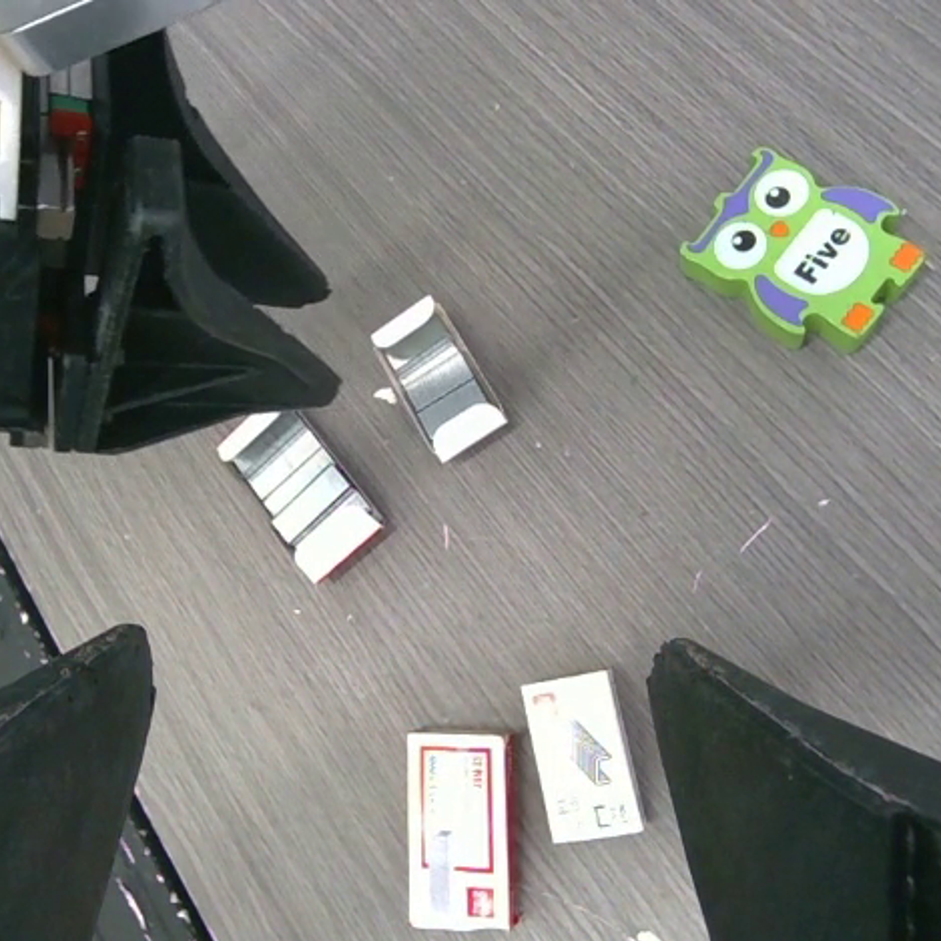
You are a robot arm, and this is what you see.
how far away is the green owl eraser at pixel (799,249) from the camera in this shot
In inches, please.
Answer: 11.8
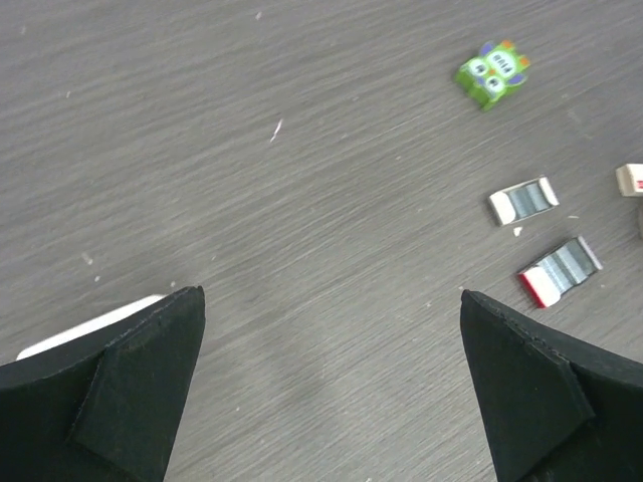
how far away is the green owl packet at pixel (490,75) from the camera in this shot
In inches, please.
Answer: 16.6
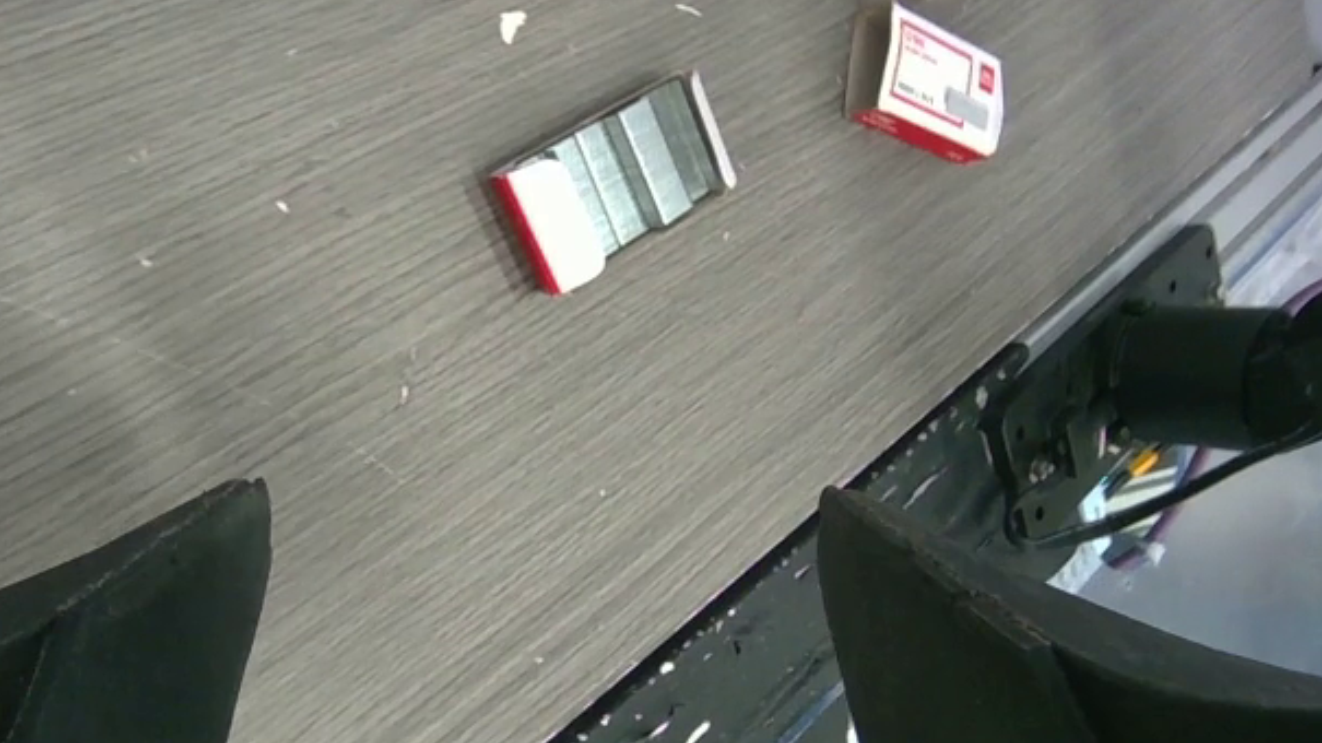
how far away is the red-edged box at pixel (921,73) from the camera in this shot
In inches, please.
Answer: 13.0
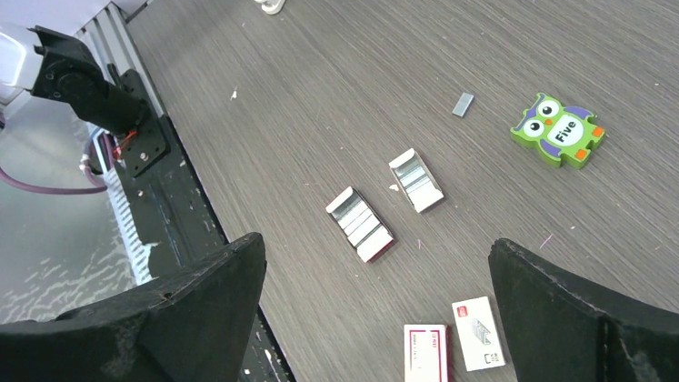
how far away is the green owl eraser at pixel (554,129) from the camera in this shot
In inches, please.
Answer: 13.9
